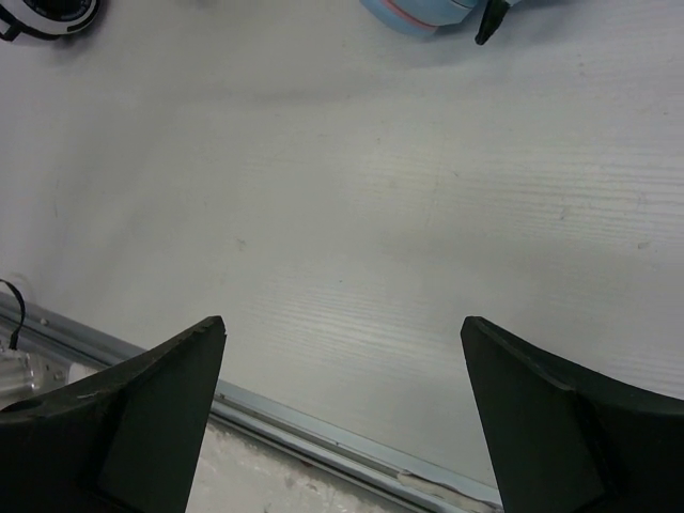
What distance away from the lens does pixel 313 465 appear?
0.30 metres

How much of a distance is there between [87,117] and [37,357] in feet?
0.91

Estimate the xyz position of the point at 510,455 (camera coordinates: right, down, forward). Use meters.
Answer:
(0.042, 0.051, 0.108)

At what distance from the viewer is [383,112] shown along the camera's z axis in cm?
27.6

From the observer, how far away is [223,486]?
1.099 ft

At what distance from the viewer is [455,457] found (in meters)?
0.25

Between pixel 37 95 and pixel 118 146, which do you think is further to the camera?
pixel 37 95

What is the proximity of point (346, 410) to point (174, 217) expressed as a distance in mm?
230

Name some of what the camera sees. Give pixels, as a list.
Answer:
- blue earcup (417, 14)

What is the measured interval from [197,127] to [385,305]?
0.763 feet

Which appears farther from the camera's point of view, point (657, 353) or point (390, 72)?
point (390, 72)

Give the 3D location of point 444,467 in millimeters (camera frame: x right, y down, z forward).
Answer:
(58, 125, 251)

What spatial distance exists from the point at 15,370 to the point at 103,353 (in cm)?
12.8

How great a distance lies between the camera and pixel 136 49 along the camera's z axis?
1.356 ft

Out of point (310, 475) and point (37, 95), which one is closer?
point (310, 475)

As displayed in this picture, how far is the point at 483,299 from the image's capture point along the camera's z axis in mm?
241

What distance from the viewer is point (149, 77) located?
40.2 centimetres

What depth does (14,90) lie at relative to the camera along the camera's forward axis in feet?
1.78
